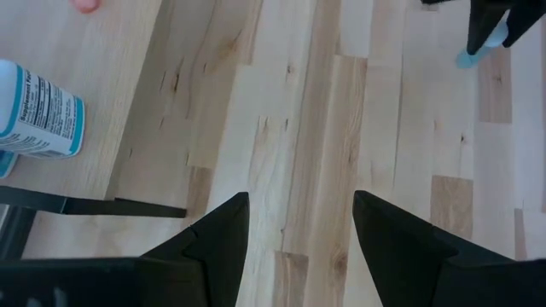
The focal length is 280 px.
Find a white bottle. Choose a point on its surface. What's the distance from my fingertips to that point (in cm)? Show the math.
Where the fingertips would meet: pixel (301, 204), depth ≈ 11.0 cm
White bottle: pixel (43, 112), depth ≈ 17.7 cm
Forward = object depth - fingertip depth = 17.7 - 11.0 = 6.7 cm
Right of the fingertips ≈ -16.1 cm
Down from the fingertips ≈ -4.8 cm
Distance = sqrt(forward^2 + right^2 + down^2) = sqrt(6.7^2 + (-16.1)^2 + (-4.8)^2) = 18.1 cm
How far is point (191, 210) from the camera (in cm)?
34.4
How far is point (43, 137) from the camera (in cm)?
18.0
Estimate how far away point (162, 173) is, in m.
0.36
